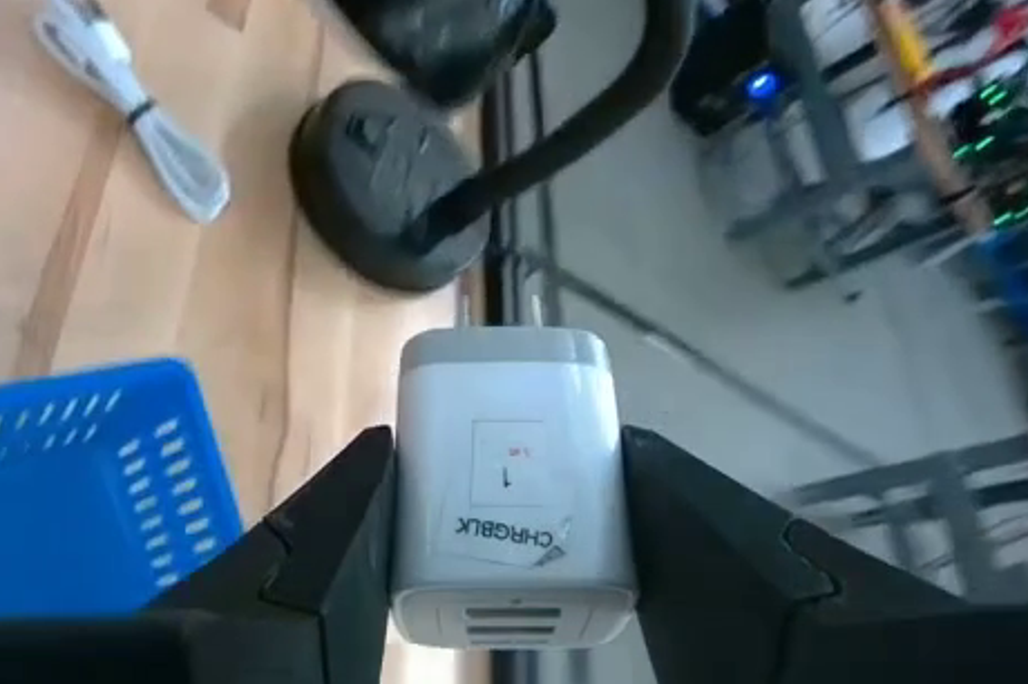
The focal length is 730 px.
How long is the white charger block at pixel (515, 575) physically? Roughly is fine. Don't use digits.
Four centimetres
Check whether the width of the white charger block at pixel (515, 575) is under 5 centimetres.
Yes
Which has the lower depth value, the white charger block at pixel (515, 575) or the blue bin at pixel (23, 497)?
The white charger block
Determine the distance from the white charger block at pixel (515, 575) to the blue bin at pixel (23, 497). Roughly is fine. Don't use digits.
Twenty-two centimetres
